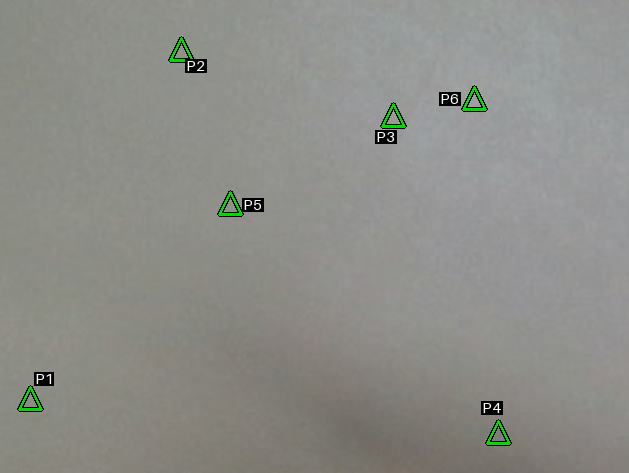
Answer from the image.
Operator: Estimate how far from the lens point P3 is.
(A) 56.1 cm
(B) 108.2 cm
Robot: (A)
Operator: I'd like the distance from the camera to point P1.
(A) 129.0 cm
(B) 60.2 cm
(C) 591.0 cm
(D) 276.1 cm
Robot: (B)
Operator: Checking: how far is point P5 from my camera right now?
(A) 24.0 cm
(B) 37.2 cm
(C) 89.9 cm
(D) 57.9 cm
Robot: (D)
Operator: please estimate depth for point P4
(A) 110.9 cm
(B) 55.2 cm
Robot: (B)
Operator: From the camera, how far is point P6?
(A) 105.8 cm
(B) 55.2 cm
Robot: (B)
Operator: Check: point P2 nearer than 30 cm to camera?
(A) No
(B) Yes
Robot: (A)
